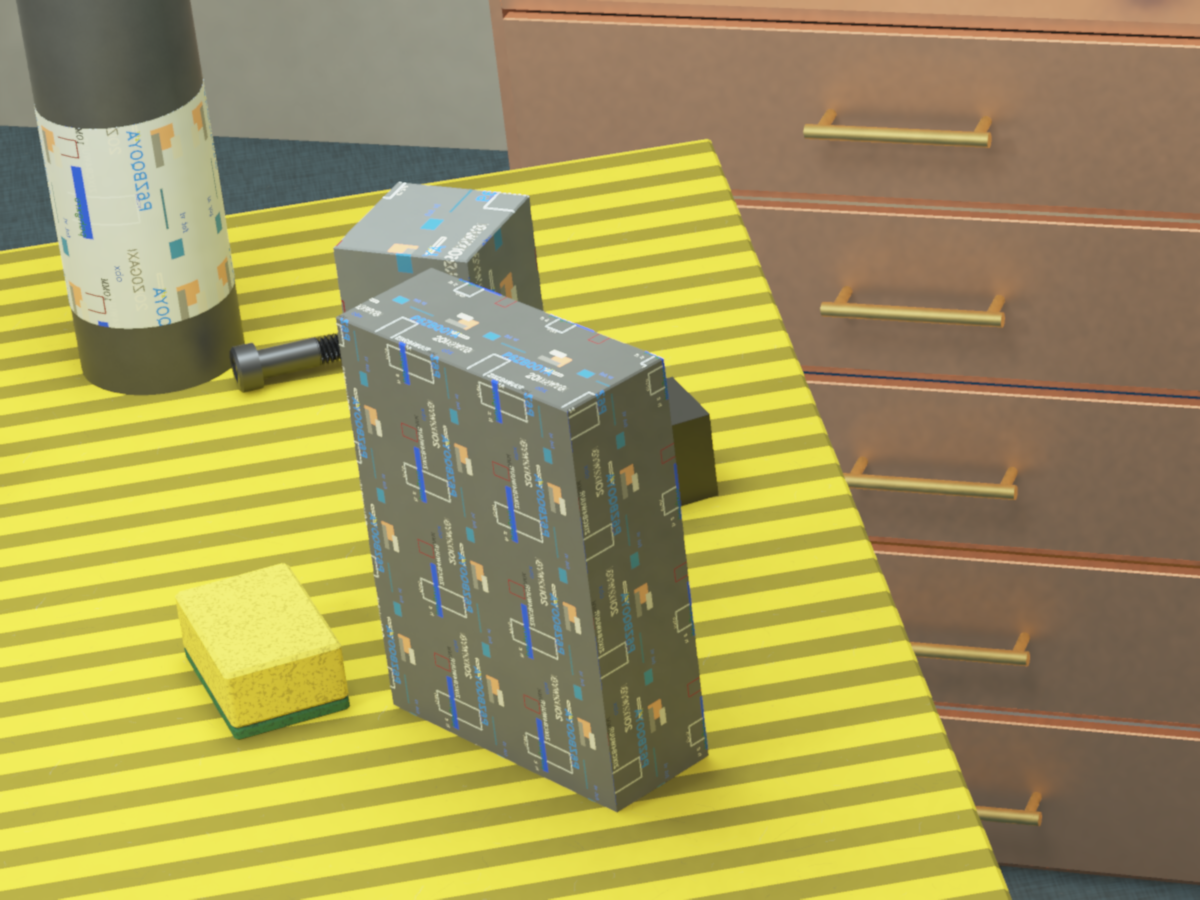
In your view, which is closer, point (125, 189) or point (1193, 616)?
point (125, 189)

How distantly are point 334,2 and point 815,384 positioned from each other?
1502 mm

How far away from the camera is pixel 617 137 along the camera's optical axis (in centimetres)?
355.2

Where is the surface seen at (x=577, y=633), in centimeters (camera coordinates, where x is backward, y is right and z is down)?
(-213.1, -1.0, 8.0)

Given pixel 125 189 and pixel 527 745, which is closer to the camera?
pixel 527 745

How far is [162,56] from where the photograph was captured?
2482mm

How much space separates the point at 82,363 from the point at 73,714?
0.34m

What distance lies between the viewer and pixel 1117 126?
11.209 feet

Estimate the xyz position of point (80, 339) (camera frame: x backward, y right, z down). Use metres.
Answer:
(-2.573, -0.274, -0.058)

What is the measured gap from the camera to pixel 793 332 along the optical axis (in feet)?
11.77

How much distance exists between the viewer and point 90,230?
2.52 m

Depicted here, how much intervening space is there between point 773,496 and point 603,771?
0.920 feet

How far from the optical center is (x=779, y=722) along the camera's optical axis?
7.278ft

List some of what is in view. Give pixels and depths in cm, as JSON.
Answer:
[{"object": "sponge", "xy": [262, 651], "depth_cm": 225.1}]

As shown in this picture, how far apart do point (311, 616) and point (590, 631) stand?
0.20 metres

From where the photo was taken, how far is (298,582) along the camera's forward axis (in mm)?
2305

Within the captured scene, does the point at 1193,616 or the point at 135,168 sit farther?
the point at 1193,616

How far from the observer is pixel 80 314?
2.56 m
